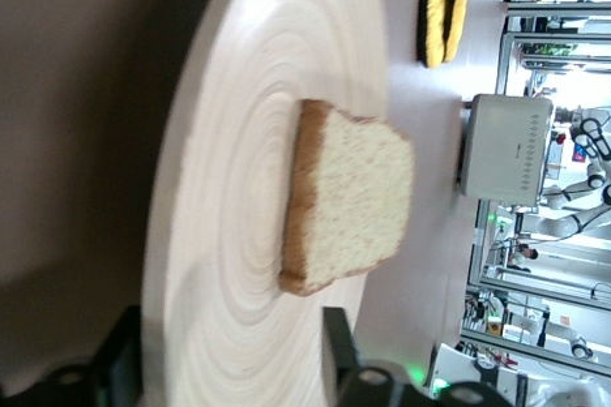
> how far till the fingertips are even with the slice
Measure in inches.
around 6.6 inches
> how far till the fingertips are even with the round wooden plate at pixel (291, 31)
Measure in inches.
around 4.1 inches
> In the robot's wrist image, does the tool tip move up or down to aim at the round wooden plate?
up
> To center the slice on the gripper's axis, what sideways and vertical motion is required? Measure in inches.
right by 2.5 inches; up by 1.3 inches
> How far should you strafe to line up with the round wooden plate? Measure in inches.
right by 0.9 inches
